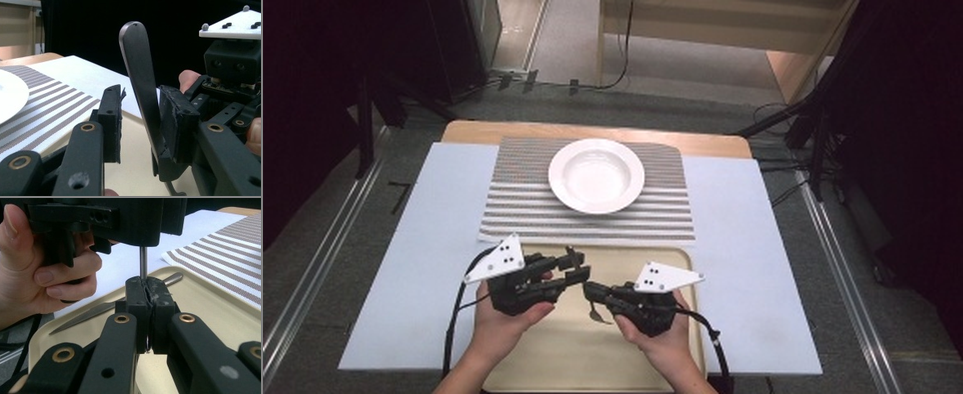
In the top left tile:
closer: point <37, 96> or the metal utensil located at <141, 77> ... The metal utensil located at <141, 77>.
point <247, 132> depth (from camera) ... 5.2 inches.
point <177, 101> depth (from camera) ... 3.5 inches.
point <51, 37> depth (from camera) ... 57.0 inches.
